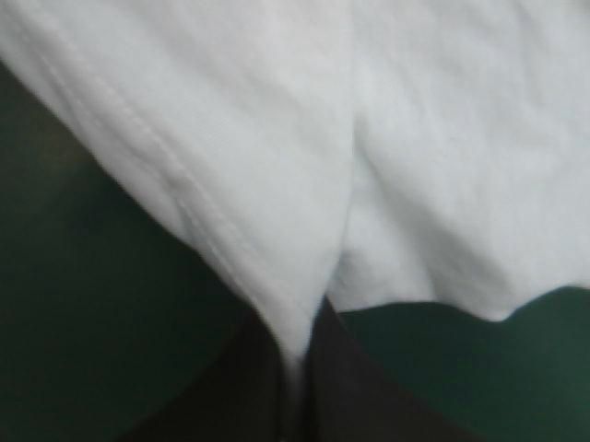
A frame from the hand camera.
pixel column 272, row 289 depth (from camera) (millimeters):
99
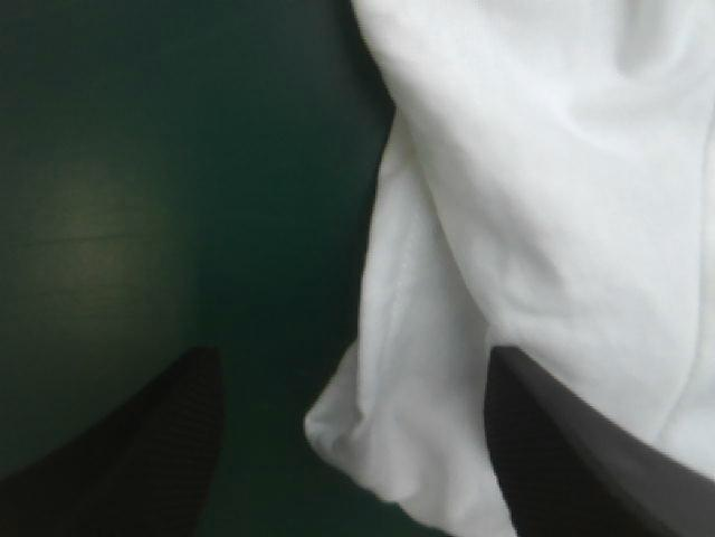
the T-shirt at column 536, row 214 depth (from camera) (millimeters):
127
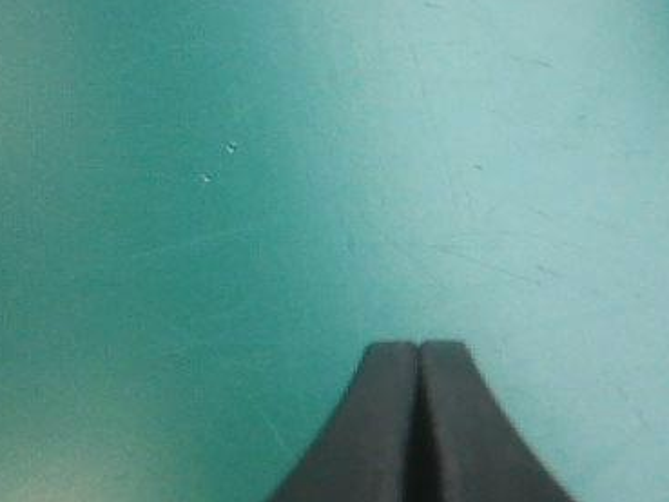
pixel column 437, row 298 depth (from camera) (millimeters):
304
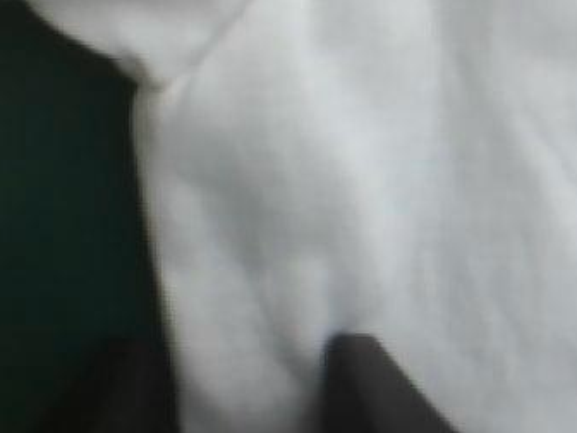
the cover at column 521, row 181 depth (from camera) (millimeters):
115
